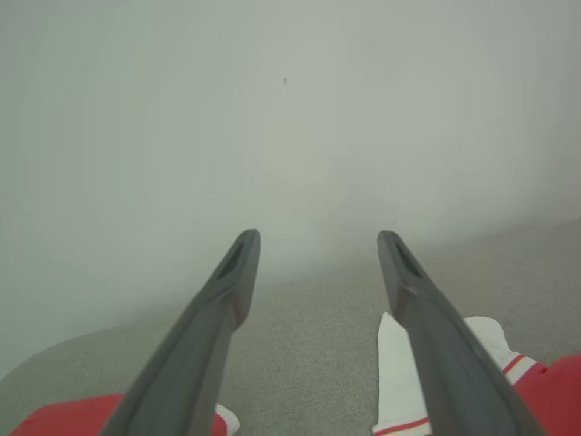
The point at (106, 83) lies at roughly 379 mm from the camera.
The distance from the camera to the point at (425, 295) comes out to 76 mm.
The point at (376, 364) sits 295 mm from the camera.
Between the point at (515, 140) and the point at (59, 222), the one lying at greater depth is the point at (515, 140).
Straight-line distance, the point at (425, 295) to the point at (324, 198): 431 mm.
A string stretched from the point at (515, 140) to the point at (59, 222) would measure 784 mm.
